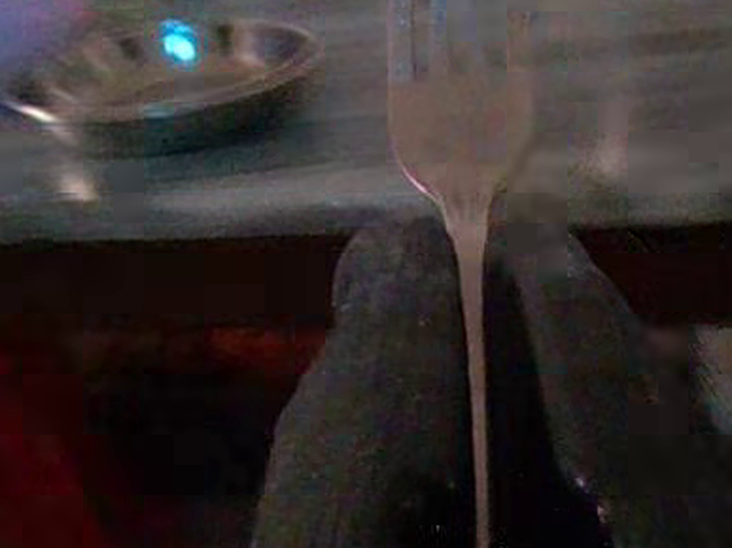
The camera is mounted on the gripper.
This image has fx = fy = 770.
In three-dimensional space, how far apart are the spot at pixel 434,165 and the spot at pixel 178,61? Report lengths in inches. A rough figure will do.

13

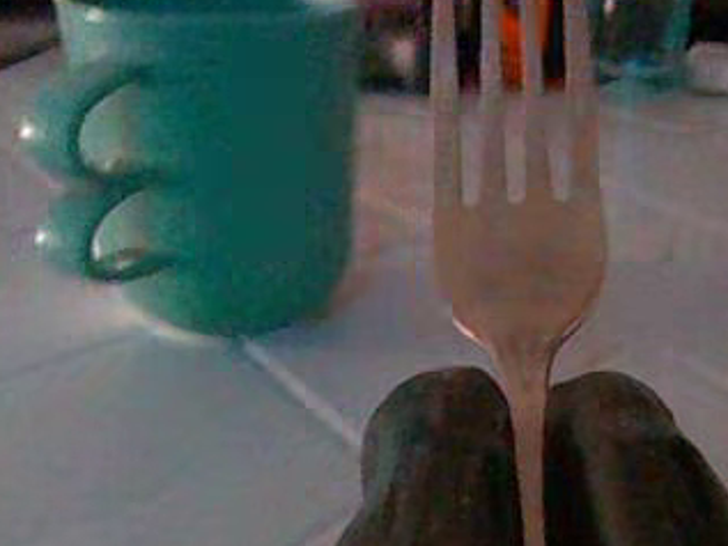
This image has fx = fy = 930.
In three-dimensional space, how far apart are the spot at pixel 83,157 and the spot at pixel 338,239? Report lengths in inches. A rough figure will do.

3

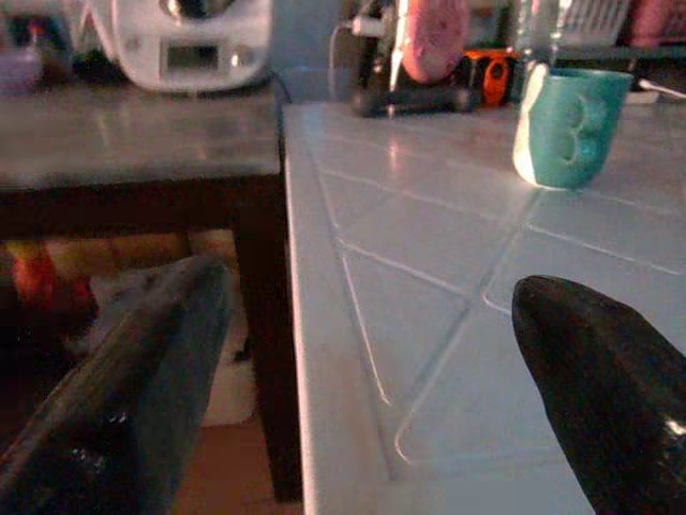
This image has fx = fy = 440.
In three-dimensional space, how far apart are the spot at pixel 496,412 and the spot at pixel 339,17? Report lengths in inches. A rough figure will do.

38

